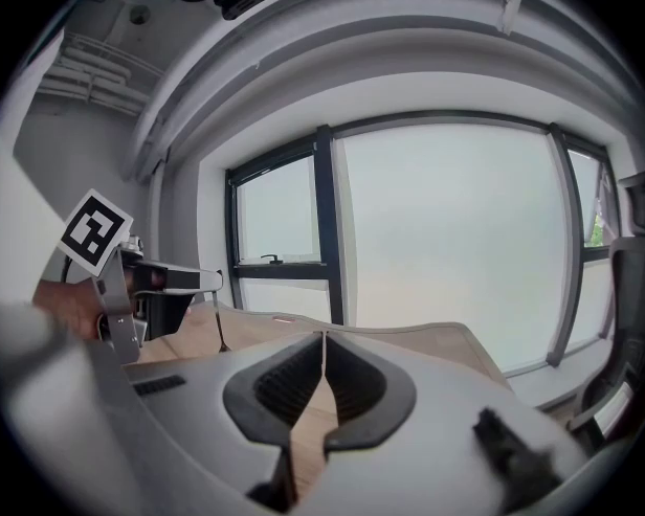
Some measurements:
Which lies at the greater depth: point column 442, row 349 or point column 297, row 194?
point column 297, row 194
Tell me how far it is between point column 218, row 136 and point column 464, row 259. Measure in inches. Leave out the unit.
69.8
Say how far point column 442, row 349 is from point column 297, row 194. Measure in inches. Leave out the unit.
42.9
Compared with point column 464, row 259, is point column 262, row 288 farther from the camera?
yes
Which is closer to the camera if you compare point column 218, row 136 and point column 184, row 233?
point column 218, row 136
